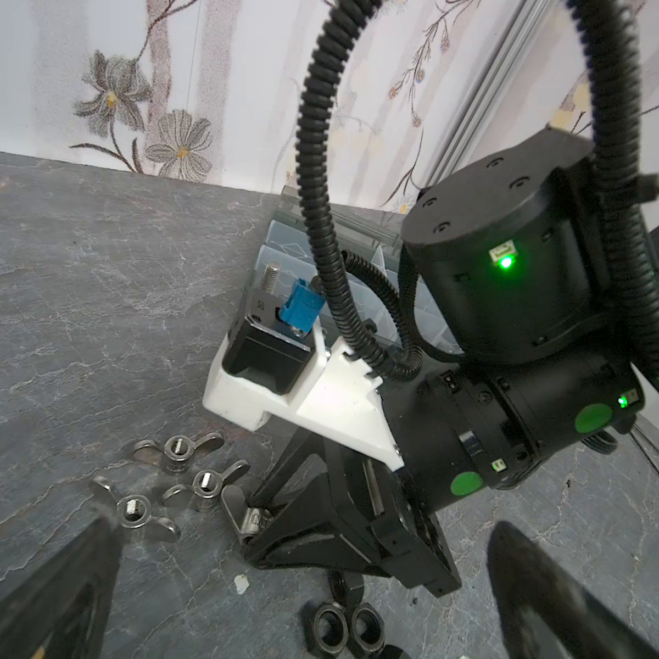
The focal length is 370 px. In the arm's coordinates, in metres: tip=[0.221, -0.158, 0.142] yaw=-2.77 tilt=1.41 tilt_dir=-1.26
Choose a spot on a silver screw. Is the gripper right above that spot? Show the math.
Silver screw: at (274, 268)
Spot straight below the gripper: below the image
Error right in the image ~ 0.005 m
Error up in the image ~ 0.271 m
Image right, in the arm's axes = (cos(yaw), sin(yaw)) = (cos(-2.77), sin(-2.77)) = (-0.932, -0.363)
Image up, in the arm's axes = (-sin(yaw), cos(yaw)) = (0.363, -0.932)
Move = error right * image right + error up * image up = 0.005 * (-0.932, -0.363) + 0.271 * (0.363, -0.932) = (0.094, -0.254) m
Goal = tip + move = (0.221, -0.158) + (0.094, -0.254) = (0.315, -0.412) m
Distance to move = sqrt(0.094**2 + (-0.254)**2) = 0.271 m
Lined up (within 0.02 m)? 0.271 >= 0.02, so no
